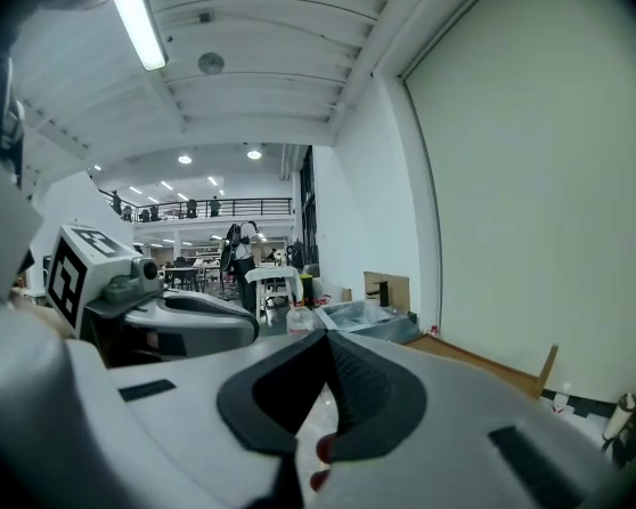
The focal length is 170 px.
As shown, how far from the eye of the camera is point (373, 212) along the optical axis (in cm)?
136.2

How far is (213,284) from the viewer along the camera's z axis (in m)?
4.324

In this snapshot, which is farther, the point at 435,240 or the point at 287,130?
the point at 287,130

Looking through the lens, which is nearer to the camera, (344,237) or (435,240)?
(435,240)

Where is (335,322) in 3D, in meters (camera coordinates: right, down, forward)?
(0.128, 0.505, 1.221)

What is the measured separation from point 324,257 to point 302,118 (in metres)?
2.187

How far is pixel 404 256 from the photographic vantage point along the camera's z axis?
1.028 metres

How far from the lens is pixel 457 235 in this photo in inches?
31.02

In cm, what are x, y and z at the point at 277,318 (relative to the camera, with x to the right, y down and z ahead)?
(-61.1, 97.2, 247.1)

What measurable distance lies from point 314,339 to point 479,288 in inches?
39.98

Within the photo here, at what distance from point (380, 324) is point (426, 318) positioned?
343mm

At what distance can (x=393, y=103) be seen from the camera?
914 mm

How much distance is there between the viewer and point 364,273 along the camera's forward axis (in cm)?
156.9

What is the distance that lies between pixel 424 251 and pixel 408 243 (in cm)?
11.2

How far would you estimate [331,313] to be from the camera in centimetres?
123.7

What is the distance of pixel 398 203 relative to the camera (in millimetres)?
1036

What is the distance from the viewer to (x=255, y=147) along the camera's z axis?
541.1cm

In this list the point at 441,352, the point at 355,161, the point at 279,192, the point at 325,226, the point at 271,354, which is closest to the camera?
the point at 271,354

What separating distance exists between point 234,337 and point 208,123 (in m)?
2.590

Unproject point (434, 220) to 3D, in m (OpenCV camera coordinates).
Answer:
(0.729, -0.204, 0.919)

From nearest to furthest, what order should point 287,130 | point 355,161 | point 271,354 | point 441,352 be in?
point 271,354 < point 441,352 < point 355,161 < point 287,130

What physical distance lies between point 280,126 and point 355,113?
38.05 inches

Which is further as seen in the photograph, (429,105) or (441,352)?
(429,105)
